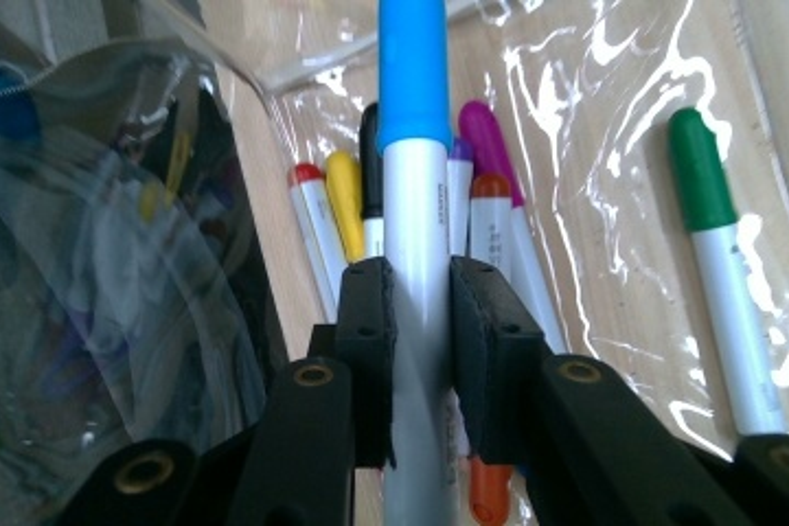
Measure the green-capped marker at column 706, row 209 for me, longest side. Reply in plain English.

Roughly 4.6 cm.

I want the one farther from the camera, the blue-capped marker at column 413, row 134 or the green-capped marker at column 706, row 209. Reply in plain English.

The green-capped marker is the more distant one.

